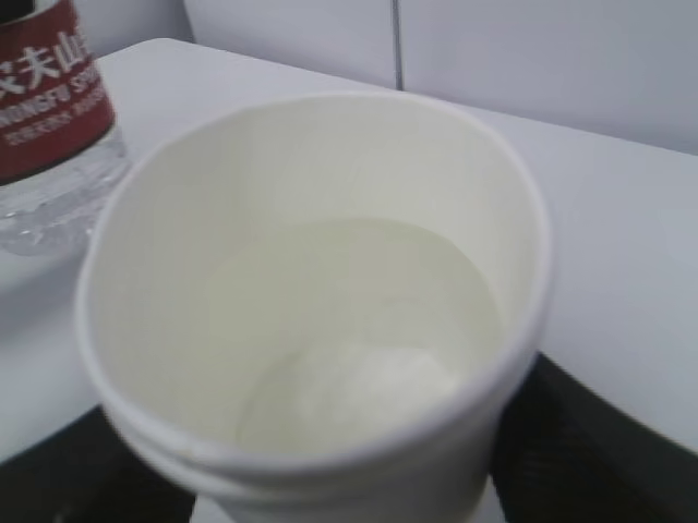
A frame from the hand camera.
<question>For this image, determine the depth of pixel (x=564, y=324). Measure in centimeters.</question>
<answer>Somewhere near 21.6 cm.</answer>
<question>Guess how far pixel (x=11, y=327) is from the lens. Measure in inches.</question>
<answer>Estimated at 11.1 in.</answer>
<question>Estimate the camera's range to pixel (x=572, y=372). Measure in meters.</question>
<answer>0.198 m from the camera.</answer>
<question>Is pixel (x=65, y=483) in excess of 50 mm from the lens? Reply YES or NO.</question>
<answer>YES.</answer>
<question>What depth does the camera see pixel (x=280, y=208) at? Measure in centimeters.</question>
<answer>12.6 cm from the camera.</answer>
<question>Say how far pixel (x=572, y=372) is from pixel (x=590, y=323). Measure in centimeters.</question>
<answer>2.6 cm or so.</answer>
